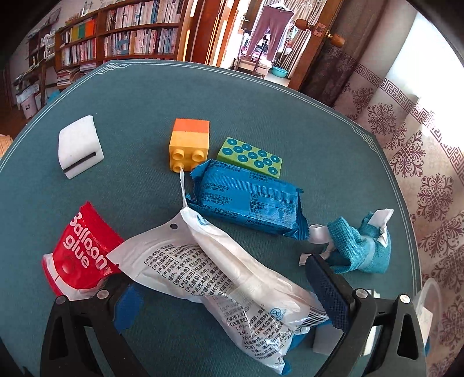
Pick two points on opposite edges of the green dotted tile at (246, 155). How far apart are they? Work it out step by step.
Actual span ≈ 6.1 cm
Edges: (220, 147), (281, 166)
Span in pixels = √((281 − 220)² + (166 − 147)²) = 64 px
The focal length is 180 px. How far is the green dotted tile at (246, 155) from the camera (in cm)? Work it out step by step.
Distance from the camera = focal length × actual span ÷ span in pixels = 180 × 6.1 ÷ 64 = 17.2 cm
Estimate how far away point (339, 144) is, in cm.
25.9
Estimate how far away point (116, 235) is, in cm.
9.5
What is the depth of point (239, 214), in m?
0.123
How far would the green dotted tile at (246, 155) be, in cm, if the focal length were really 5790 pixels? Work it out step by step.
Distance from the camera = focal length × actual span ÷ span in pixels = 5790 × 6.1 ÷ 64 = 551.9 cm
